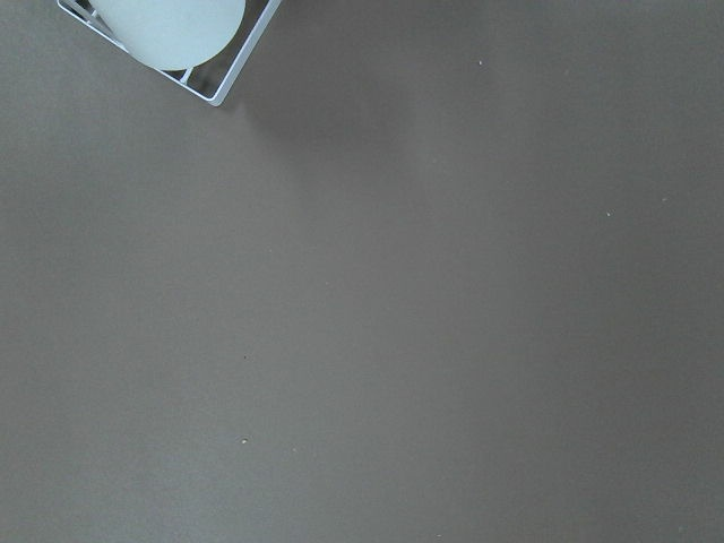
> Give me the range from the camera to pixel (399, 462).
About 38 cm.
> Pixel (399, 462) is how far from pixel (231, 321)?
Approximately 16 cm.
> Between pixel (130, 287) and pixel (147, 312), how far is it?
About 2 cm apart.
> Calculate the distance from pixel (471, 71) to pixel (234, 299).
Best guess: 23 cm.
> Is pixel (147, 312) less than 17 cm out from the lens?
No.
